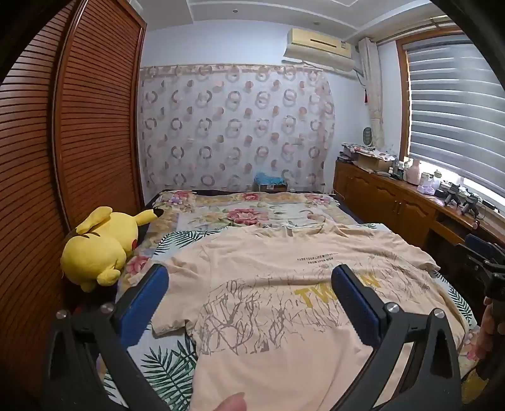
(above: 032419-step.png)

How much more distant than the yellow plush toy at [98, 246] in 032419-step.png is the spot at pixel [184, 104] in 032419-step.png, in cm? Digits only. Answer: 132.5
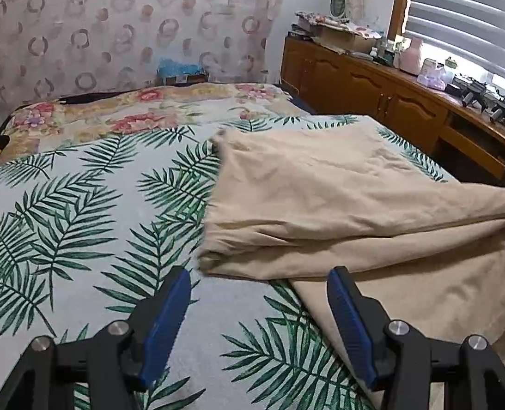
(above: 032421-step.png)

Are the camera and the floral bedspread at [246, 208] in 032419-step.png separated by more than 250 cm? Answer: no
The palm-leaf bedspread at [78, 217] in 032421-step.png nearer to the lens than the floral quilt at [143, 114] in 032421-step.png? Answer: yes
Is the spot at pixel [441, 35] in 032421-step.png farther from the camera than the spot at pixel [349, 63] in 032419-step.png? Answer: no
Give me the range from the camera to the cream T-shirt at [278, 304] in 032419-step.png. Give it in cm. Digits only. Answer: 28.5
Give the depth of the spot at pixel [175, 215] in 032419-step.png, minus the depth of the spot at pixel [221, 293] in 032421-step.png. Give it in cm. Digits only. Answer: 95.1
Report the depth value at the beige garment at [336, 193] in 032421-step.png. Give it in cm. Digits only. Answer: 25.6
